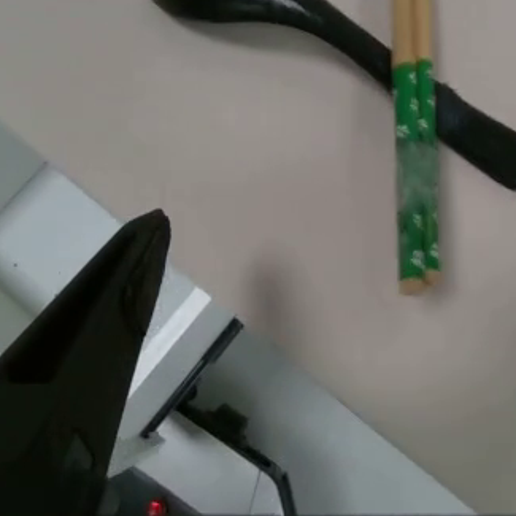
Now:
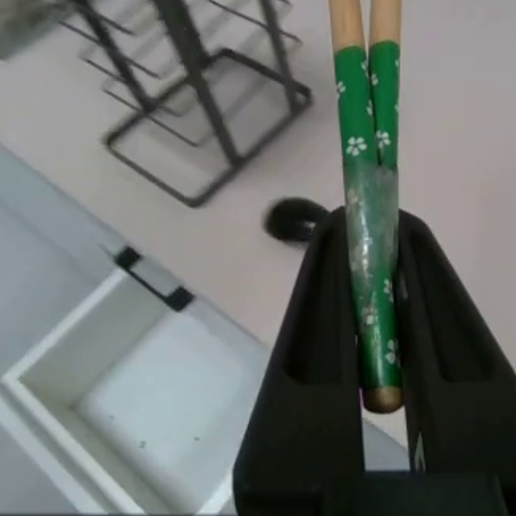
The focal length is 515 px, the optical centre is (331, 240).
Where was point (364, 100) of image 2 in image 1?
moved
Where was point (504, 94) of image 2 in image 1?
out of view
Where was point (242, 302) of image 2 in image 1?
[74, 131]
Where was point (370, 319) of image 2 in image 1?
moved
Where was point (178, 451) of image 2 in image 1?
hidden
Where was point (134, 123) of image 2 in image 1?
out of view
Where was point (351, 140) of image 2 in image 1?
moved
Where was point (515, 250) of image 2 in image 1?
out of view
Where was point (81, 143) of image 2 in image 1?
out of view
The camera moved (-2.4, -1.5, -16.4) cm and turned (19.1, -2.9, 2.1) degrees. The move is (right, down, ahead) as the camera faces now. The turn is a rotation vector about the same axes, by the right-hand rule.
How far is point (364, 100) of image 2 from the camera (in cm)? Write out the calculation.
Match in image 1: it moved, so can't triangulate
Estimated depth ≈ 12.1 cm
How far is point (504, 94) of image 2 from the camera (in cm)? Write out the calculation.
Match in image 1: out of view, so can't triangulate
Estimated depth ≈ 46.5 cm
